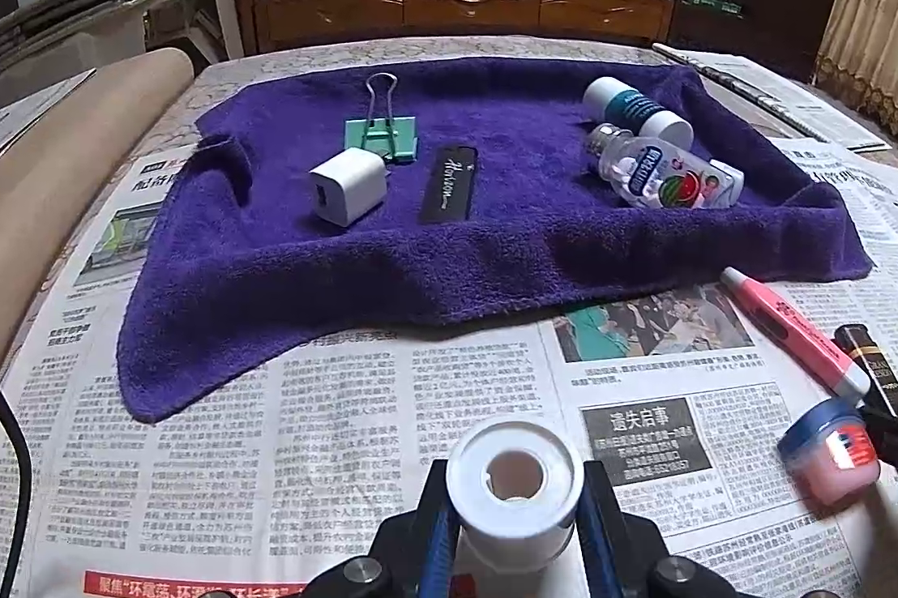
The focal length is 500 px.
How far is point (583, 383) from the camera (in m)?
0.179
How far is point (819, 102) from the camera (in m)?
0.510
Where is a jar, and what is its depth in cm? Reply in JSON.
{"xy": [831, 449], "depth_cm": 14.8}
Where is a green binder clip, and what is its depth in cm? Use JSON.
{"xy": [377, 130], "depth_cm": 25.7}
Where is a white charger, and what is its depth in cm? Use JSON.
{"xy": [348, 187], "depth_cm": 20.7}
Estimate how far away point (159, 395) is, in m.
0.153
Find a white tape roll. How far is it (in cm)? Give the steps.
Position in the image: (515, 518)
Opposite edges: (449, 496), (579, 496)
Size in the image = 579 − 449 = 130 px
Actual size ≈ 2.6 cm
Depth = focal length × actual size ÷ size in the image = 500 × 2.6 ÷ 130 = 10.0 cm
